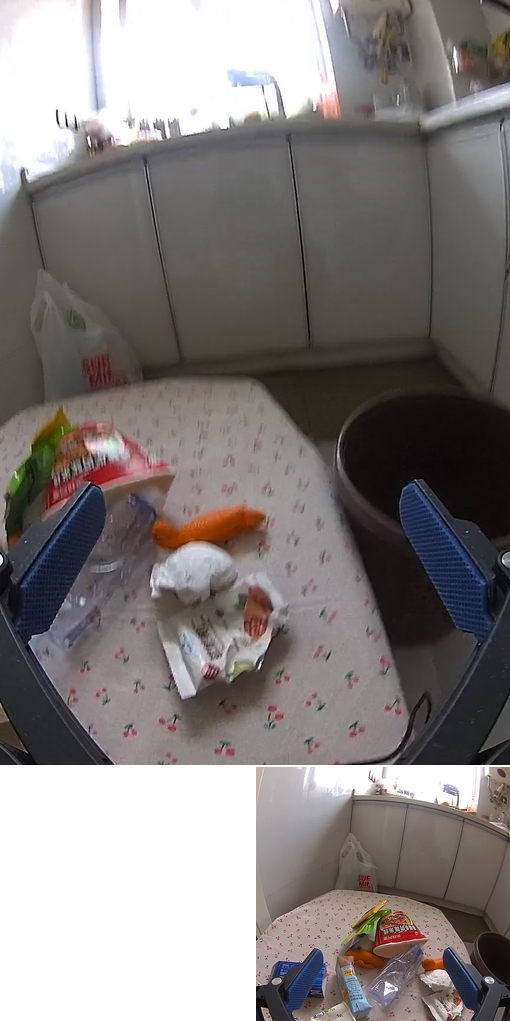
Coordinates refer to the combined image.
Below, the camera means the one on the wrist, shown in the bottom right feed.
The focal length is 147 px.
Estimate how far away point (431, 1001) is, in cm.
24.3
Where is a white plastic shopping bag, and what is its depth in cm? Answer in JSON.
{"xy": [355, 868], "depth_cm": 89.8}
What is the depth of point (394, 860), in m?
1.02
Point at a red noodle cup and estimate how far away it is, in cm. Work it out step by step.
Pixel: (398, 934)
Edge pixels: (389, 913), (402, 950)
Apparent span = √((402 − 389)² + (950 − 913)²) = 39 px
Physical span ≈ 9.3 cm
Depth = focal length × physical span / apparent span = 147 × 9.3 / 39 = 35.1 cm
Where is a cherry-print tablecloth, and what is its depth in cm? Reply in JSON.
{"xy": [295, 927], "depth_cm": 38.8}
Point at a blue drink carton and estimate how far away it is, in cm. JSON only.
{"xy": [351, 987], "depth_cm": 21.5}
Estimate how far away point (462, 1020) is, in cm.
20.5
